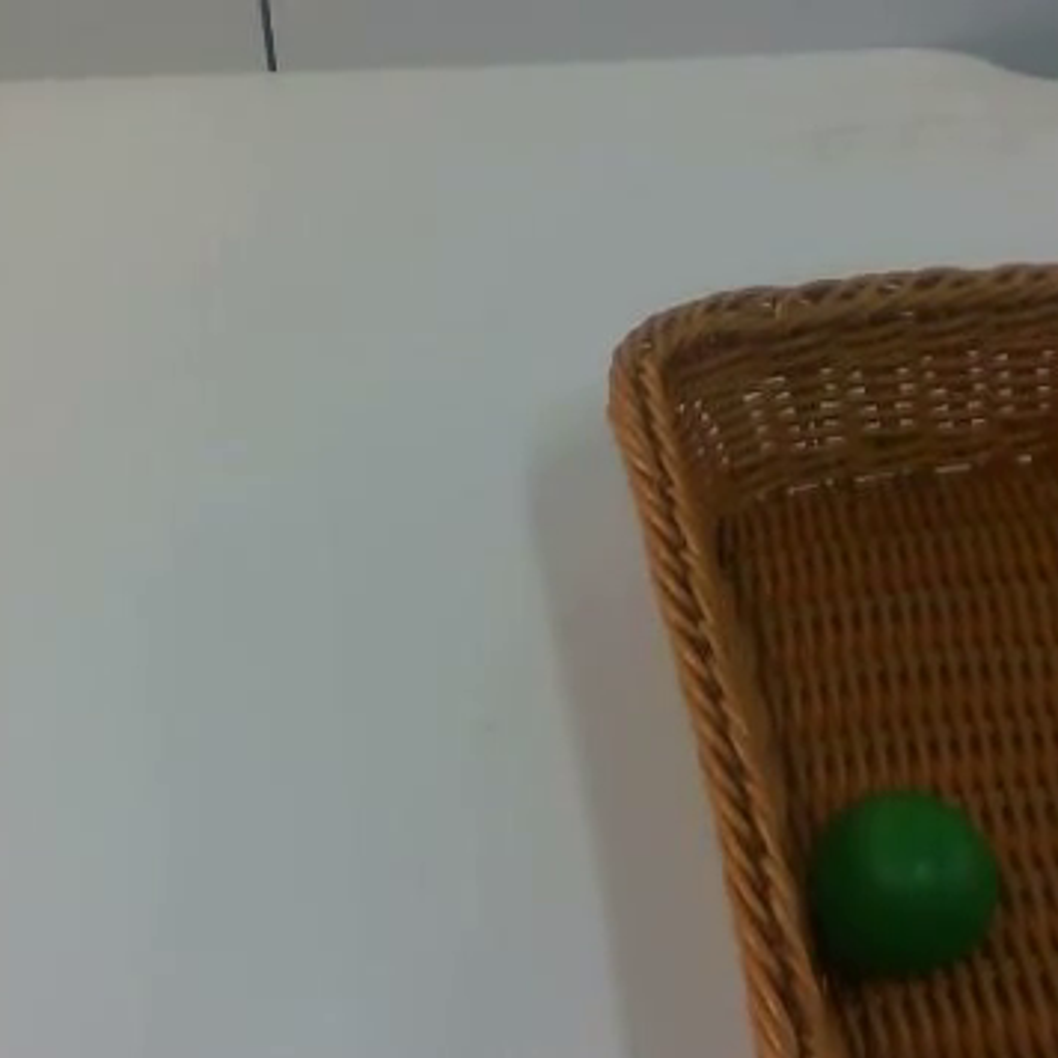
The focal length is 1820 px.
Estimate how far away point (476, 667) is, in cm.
54.6
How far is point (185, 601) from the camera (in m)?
0.572
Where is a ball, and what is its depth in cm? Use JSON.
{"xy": [901, 881], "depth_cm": 43.4}
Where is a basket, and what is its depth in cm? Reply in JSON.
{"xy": [702, 685], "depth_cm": 46.0}
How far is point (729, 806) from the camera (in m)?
0.435
